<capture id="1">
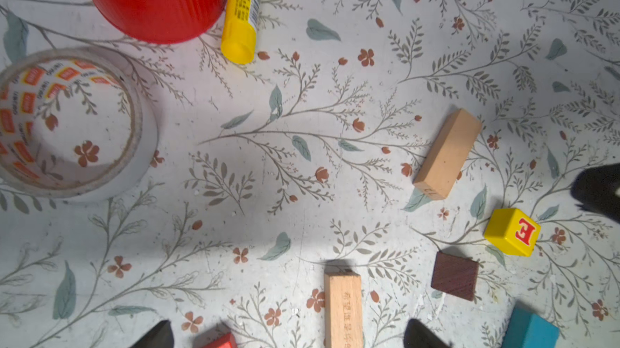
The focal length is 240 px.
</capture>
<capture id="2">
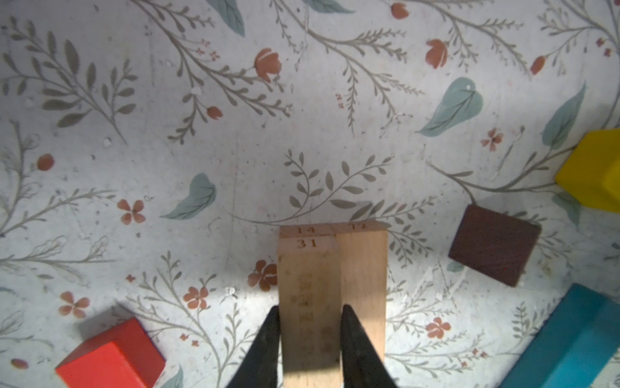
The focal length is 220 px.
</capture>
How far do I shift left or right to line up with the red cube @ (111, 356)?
Left: 0.088 m
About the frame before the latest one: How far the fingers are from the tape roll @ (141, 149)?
0.141 m
